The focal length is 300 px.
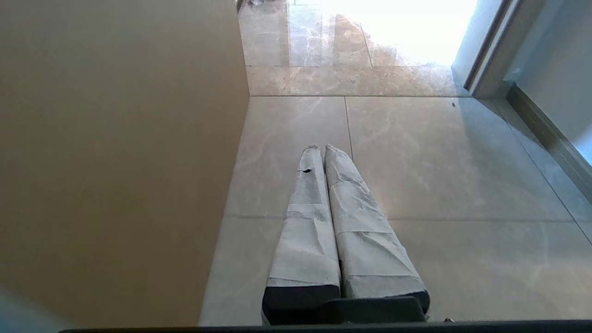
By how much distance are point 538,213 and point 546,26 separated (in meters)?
0.683

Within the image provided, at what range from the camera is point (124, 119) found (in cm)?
40.4

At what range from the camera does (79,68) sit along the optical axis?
0.324 meters

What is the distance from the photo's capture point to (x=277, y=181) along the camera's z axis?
38.09 inches

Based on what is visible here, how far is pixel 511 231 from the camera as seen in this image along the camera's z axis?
2.724 ft

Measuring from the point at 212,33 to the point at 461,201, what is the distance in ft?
2.809

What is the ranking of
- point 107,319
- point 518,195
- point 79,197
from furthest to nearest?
point 518,195 → point 107,319 → point 79,197

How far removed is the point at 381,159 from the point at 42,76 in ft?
3.004

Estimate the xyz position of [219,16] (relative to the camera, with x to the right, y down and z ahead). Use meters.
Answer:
(-0.215, -0.437, 0.847)

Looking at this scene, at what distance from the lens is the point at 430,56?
1505mm

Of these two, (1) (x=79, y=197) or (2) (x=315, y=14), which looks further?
(2) (x=315, y=14)

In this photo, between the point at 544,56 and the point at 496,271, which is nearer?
the point at 496,271

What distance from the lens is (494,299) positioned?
27.91 inches

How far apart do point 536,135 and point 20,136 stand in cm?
139.7

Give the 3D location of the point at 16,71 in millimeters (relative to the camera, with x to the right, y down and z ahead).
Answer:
(-236, -84, 254)

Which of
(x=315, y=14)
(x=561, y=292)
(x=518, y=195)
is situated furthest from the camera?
(x=315, y=14)

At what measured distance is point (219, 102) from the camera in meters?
0.852

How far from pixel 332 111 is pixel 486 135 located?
22.66 inches

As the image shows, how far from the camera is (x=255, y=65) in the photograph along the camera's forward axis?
4.842 feet

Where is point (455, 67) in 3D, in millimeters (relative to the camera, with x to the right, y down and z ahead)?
(740, -479, 1377)

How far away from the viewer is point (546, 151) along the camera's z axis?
40.83 inches

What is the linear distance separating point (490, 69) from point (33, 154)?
1396 millimetres

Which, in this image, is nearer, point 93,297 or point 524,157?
point 93,297
